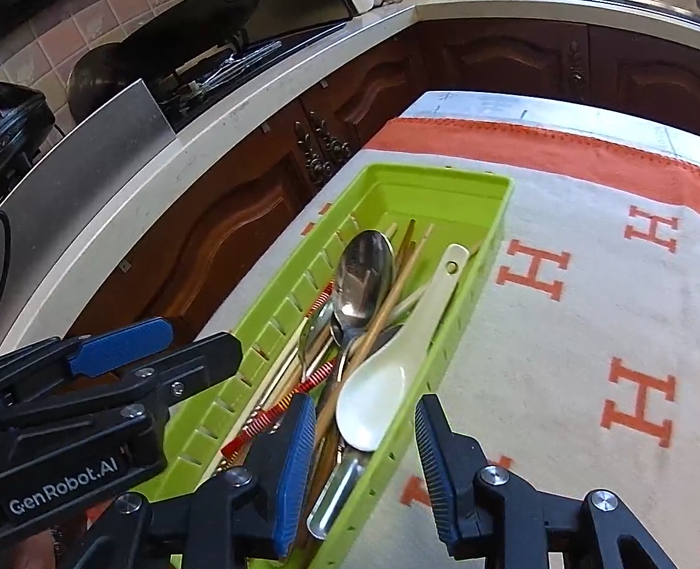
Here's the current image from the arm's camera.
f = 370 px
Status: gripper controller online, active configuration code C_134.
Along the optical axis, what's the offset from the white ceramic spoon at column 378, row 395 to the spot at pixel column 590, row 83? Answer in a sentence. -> The extra depth of the spot at pixel column 590, row 83 over the white ceramic spoon at column 378, row 395 is 34.3 centimeters.
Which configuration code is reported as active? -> The active configuration code is C_134.
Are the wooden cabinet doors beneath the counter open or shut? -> They are shut.
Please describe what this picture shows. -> The picture shows a green plastic tray holding spoons, chopsticks and other utensils on a cloth with an orange letter pattern in a kitchen, with black and blue gripper jaws in the foreground.
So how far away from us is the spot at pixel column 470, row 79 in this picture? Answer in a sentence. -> Seen from the camera, the spot at pixel column 470, row 79 lies at a depth of 69.1 centimeters.
